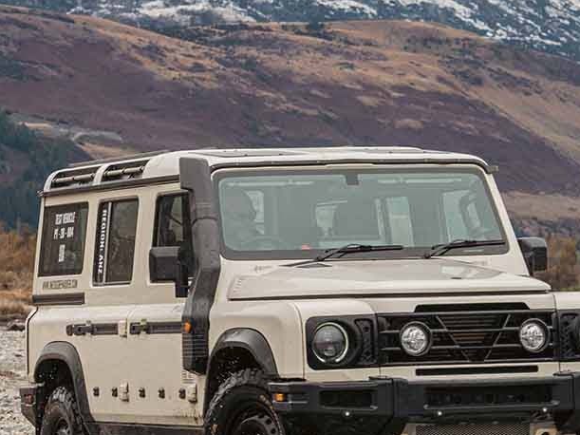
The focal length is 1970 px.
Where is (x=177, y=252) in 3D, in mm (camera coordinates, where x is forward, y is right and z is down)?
(13227, -760, 233)

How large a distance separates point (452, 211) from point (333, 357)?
224 centimetres

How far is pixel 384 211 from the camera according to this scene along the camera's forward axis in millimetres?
13751

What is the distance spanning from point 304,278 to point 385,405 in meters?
1.26

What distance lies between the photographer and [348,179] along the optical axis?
13.8 m

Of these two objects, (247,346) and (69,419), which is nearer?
(247,346)

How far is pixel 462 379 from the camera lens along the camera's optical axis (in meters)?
12.3

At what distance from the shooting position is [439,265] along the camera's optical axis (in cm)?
1338

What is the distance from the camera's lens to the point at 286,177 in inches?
538

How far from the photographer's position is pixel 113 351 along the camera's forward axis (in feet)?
46.9

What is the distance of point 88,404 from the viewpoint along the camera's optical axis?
14605 millimetres

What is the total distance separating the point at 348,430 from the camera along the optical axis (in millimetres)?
12149

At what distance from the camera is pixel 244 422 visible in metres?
12.9

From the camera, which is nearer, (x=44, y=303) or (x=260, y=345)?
(x=260, y=345)

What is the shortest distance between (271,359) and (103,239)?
287 centimetres

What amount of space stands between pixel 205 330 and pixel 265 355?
0.85 m

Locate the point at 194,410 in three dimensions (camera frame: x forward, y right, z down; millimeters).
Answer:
(13392, -653, 1318)

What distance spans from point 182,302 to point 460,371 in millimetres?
2141

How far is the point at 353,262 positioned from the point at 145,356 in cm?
170

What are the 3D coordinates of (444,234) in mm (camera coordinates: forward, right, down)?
(13814, 1076, 117)
